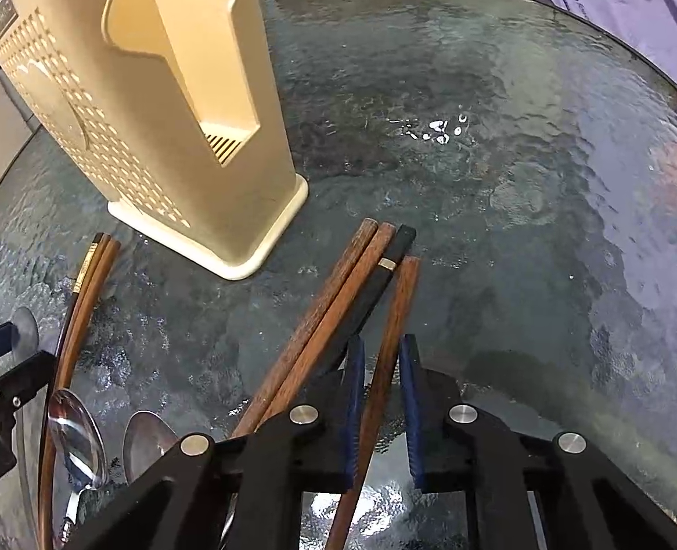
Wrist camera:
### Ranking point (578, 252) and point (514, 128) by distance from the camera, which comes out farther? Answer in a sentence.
It's point (514, 128).

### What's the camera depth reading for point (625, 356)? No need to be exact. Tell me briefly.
Somewhere near 11 cm.

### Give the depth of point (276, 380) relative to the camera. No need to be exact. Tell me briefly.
About 13 cm from the camera.

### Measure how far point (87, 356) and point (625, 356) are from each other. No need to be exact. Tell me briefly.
About 26 cm apart.

